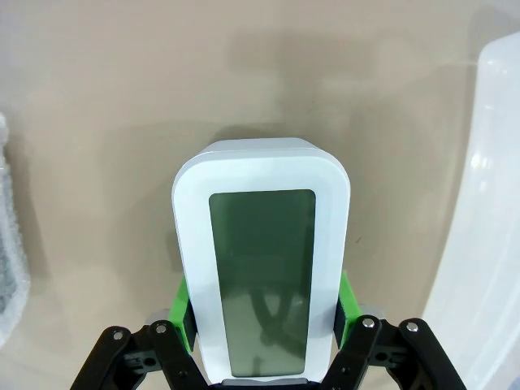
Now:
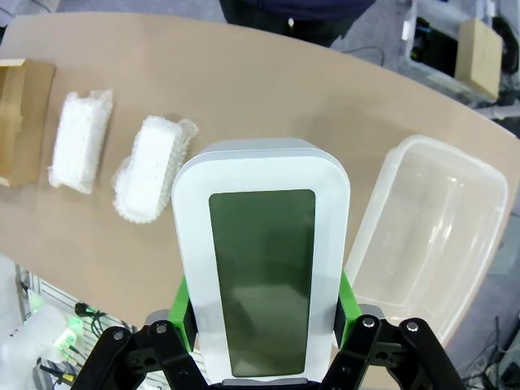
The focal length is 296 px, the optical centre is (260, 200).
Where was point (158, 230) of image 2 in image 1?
[47, 329]
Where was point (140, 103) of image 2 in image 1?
out of view
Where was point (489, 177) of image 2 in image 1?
out of view
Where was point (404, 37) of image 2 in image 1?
out of view
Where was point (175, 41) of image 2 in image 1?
out of view
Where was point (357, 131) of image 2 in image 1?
[401, 10]
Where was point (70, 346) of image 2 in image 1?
out of view
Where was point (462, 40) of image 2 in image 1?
out of view
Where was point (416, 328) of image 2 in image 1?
on the gripper
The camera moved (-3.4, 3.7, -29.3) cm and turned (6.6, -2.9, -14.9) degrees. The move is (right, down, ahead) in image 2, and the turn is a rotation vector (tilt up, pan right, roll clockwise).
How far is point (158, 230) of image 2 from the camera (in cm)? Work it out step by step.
In image 1: (47, 329)
Lens distortion: too large to triangulate
Estimated depth ~ 49.6 cm
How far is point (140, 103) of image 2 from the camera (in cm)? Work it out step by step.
In image 1: out of view, so can't triangulate
Estimated depth ~ 45.3 cm
